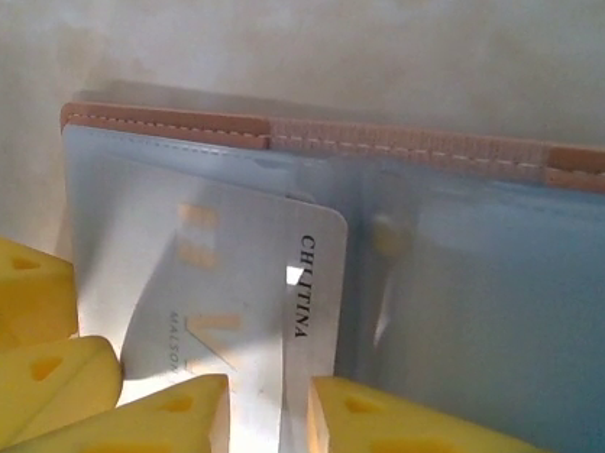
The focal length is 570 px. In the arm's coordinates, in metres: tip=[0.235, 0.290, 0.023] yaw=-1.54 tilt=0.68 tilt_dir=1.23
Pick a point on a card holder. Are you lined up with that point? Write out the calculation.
Card holder: pixel (550, 313)
Where the gripper would land, going straight down: (288, 391)
Gap right in the image ≈ 0.037 m
Gap up in the image ≈ 0.021 m
Image right, in the arm's axes = (cos(yaw), sin(yaw)) = (cos(-1.54), sin(-1.54)) = (0.031, -1.000)
Image up, in the arm's axes = (-sin(yaw), cos(yaw)) = (1.000, 0.031)
Move = gap right * image right + gap up * image up = 0.037 * (0.031, -1.000) + 0.021 * (1.000, 0.031) = (0.022, -0.036) m
Goal = tip + move = (0.235, 0.290) + (0.022, -0.036) = (0.257, 0.254) m
Distance to move = sqrt(0.022^2 + (-0.036)^2) = 0.042 m
Lined up (within 0.02 m)? 0.042 >= 0.02, so no
